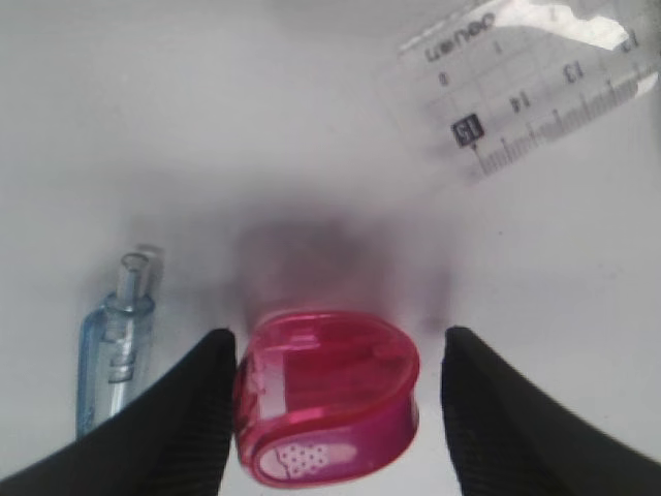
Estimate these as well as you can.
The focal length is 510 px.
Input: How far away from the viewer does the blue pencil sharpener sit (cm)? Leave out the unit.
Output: Can't see any blue pencil sharpener.
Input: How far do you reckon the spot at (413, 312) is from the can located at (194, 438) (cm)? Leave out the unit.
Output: No can in this image.
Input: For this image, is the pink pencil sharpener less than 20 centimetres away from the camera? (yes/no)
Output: Yes.
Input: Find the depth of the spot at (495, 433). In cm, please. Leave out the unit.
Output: 8.8
